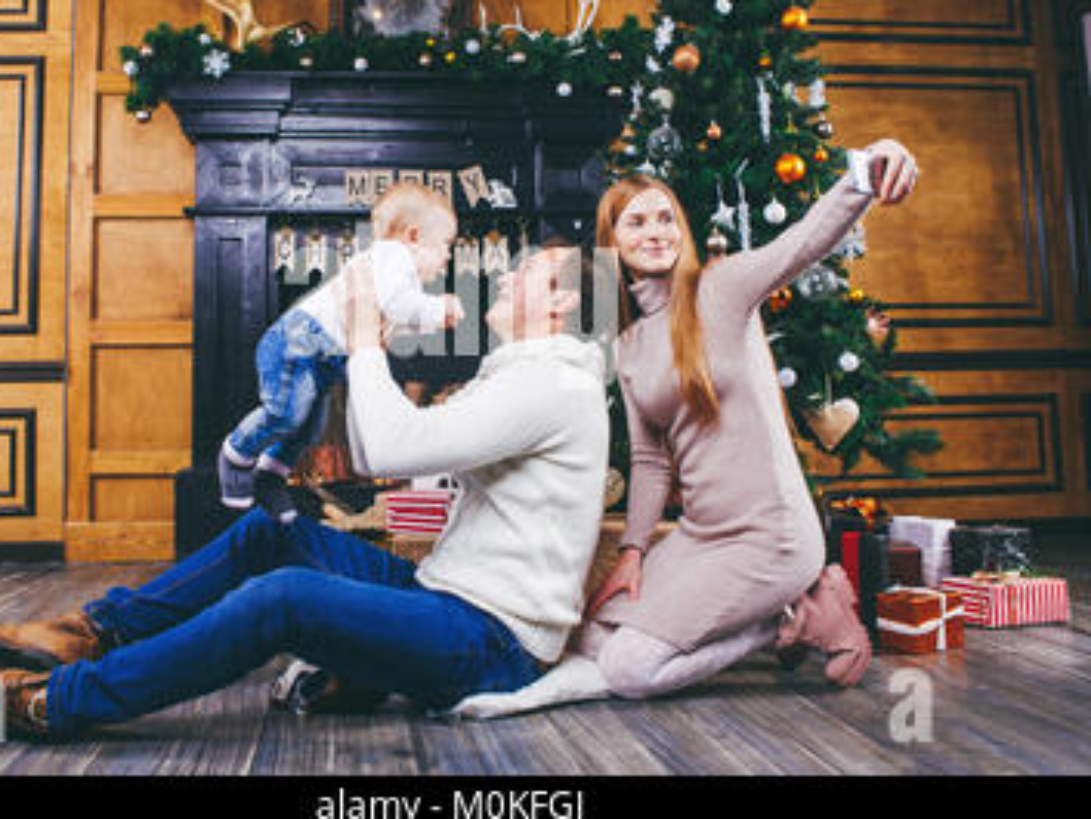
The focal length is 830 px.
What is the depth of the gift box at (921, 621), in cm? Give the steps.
Edges: (876, 620), (965, 620)
Real span ≈ 23.2 cm
Span in pixels = 965 − 876 = 89 px
Depth = focal length × real span / span in pixels = 830 × 23.2 / 89 = 216.4 cm
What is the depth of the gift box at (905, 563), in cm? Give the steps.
Edges: (904, 541), (904, 586)
Real span ≈ 13.2 cm
Span in pixels = 586 − 541 = 45 px
Depth = focal length × real span / span in pixels = 830 × 13.2 / 45 = 243.5 cm
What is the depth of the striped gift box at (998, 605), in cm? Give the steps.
Edges: (941, 588), (1068, 588)
Real span ≈ 36.9 cm
Span in pixels = 1068 − 941 = 127 px
Depth = focal length × real span / span in pixels = 830 × 36.9 / 127 = 241.2 cm
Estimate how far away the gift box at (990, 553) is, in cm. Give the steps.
Edges: (949, 550), (1033, 550)
Real span ≈ 25.9 cm
Span in pixels = 1033 − 949 = 84 px
Depth = focal length × real span / span in pixels = 830 × 25.9 / 84 = 255.9 cm
